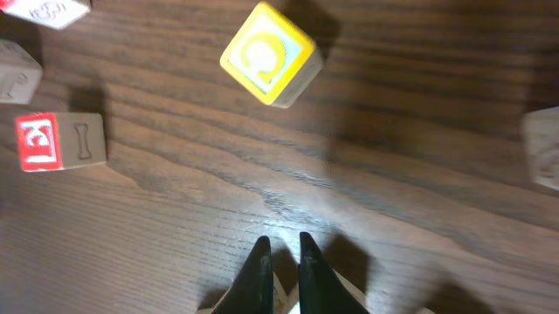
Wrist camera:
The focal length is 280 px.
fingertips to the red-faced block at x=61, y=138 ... left: 11.3 cm, up: 1.8 cm, forward: 6.5 cm
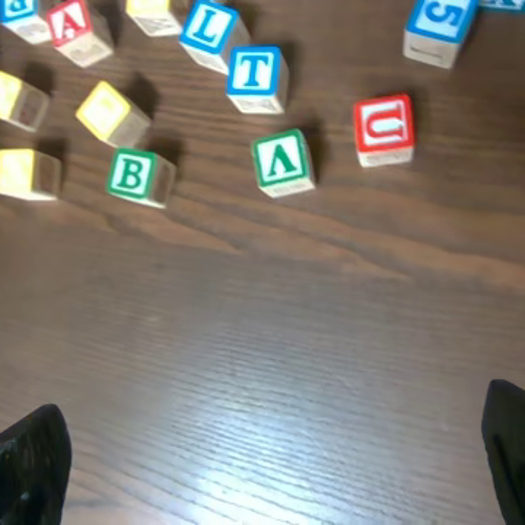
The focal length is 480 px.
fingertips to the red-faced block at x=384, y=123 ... right: 6.6 cm, up: 3.2 cm, forward: 19.3 cm
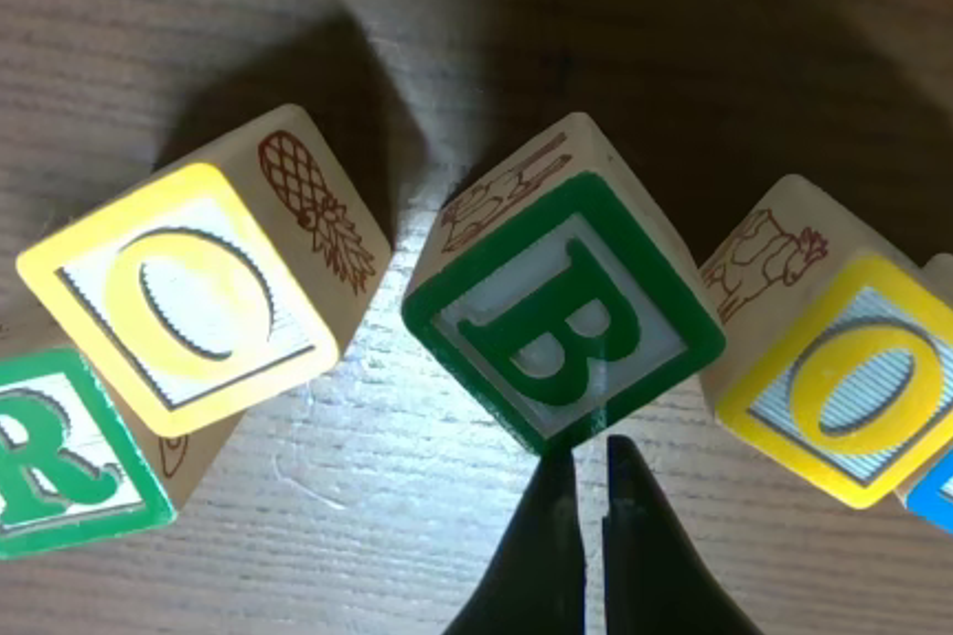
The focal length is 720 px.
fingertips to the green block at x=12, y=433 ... left: 7.3 cm, up: 0.9 cm, forward: 0.2 cm
